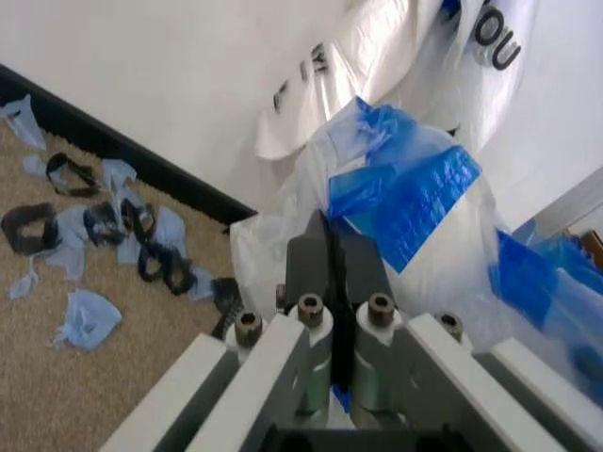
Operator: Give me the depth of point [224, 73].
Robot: 0.435 m
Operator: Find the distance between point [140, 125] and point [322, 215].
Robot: 0.435 m
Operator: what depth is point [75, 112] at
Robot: 0.442 m
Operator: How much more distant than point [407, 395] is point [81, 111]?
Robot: 0.368 m
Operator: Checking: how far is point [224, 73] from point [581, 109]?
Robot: 0.604 m
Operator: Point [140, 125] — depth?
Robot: 0.469 m
